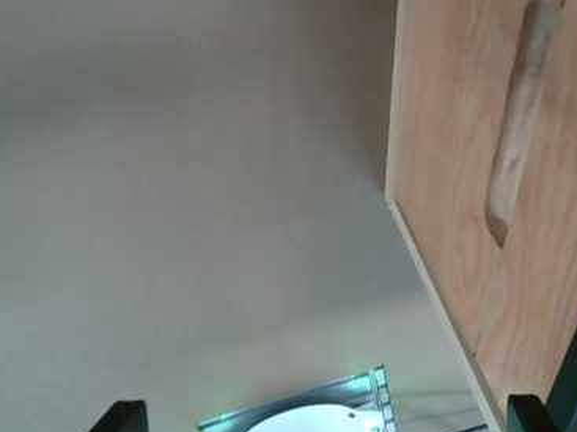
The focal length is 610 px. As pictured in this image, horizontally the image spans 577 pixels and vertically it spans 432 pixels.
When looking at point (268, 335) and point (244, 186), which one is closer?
point (244, 186)

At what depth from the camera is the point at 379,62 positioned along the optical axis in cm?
39.2

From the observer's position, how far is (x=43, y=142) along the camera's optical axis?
0.389m

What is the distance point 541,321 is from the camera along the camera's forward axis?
0.259 metres

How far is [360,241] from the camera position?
50.1 centimetres

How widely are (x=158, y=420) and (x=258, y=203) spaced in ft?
0.918

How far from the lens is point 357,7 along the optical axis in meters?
0.362

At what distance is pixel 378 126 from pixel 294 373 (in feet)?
0.950

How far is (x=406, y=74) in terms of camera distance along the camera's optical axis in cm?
37.6

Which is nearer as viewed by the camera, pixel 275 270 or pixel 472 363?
pixel 472 363

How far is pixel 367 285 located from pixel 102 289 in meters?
0.215

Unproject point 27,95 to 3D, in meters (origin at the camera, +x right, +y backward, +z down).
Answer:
(-0.147, -0.366, -0.070)

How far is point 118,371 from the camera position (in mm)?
551

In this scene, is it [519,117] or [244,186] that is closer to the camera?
[519,117]

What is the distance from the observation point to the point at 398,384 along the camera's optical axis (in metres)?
0.666

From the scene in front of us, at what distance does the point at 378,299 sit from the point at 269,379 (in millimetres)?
138

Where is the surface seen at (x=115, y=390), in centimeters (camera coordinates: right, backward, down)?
(-15.0, -56.9, 15.3)
